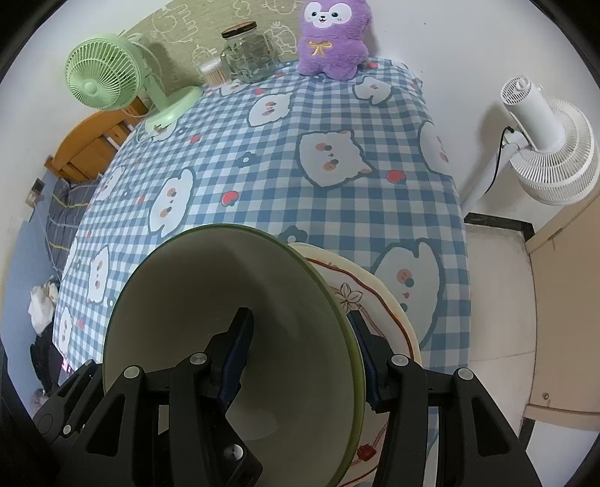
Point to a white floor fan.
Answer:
(551, 150)

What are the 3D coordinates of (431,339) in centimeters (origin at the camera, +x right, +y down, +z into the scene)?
(11.1, 6.9, 16.2)

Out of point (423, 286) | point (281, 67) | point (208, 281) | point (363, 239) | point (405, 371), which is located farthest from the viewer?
point (281, 67)

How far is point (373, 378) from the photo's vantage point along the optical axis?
0.235 feet

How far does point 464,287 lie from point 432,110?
526mm

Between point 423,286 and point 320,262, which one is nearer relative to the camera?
point 320,262

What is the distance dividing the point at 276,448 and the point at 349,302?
99 millimetres

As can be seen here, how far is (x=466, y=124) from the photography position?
433 millimetres

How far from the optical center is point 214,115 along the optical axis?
35.0 centimetres

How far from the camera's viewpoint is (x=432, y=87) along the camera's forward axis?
1.220ft

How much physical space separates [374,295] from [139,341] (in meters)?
0.14

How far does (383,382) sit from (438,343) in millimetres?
128

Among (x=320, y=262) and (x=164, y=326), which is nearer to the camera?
(x=164, y=326)

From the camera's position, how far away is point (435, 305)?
0.17m

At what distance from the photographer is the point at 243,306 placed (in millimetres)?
116

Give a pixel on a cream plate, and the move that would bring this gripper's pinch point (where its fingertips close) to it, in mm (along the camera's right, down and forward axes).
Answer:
[379,296], offset (49, -12, 6)

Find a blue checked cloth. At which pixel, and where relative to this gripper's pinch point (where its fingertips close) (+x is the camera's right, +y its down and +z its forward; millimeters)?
(263,157), offset (-46, -164, 146)

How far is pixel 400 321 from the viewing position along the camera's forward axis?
12.7 centimetres

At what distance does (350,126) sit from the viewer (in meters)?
0.27

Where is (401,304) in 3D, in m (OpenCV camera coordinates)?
(0.086, 0.040, 0.179)
